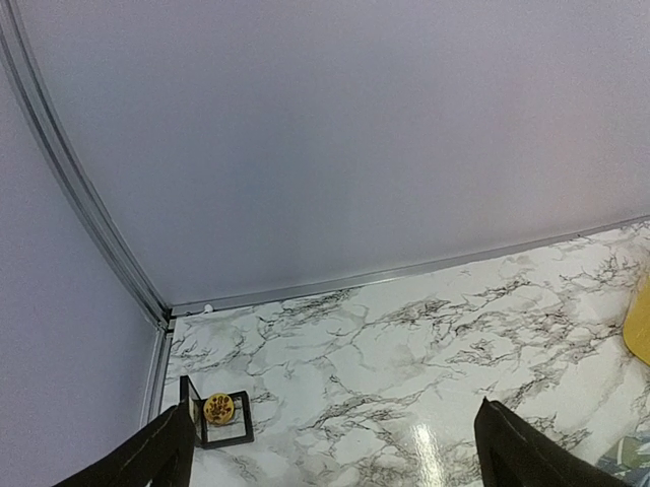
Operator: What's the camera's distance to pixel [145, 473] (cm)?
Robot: 6.4
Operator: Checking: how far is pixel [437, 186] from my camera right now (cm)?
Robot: 46.1
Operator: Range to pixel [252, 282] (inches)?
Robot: 21.6
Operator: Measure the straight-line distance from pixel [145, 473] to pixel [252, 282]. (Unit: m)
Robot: 0.491
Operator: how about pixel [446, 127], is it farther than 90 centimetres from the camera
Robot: No
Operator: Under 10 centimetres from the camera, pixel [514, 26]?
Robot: No
